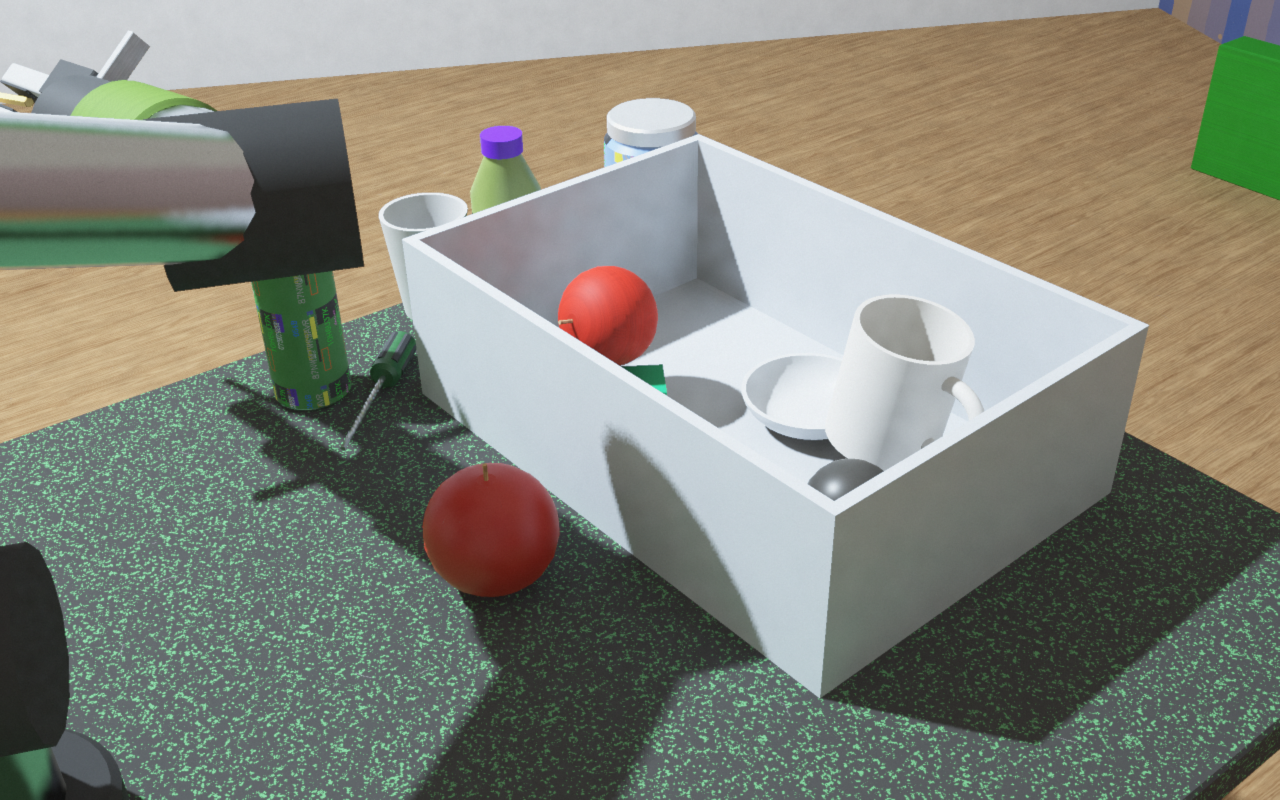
[request] Give the depth of the screwdriver near (386, 371) relative to the camera. Report lengths in centimetres.
[reply] about 91.0 cm
[request] Tell me the distance from the viewpoint to the can near (303, 340). Report lengths in centimetres.
[reply] about 86.4 cm
[request] Give the depth of point (987, 324) relative to the camera. Report lengths in centimetres.
[reply] about 82.5 cm
[request] Estimate how far from the lens the mug near (895, 388) is. Report lengths in centimetres.
[reply] about 75.7 cm
[request] What depth would a depth sensor at the camera report for point (247, 286), in centimetres?
[reply] about 281.2 cm
[request] Distance of point (56, 603) from camera < 90 cm? Answer yes or no.
[reply] yes
[request] What distance is point (544, 180) from the camera at, in centimetres?
[reply] about 324.1 cm
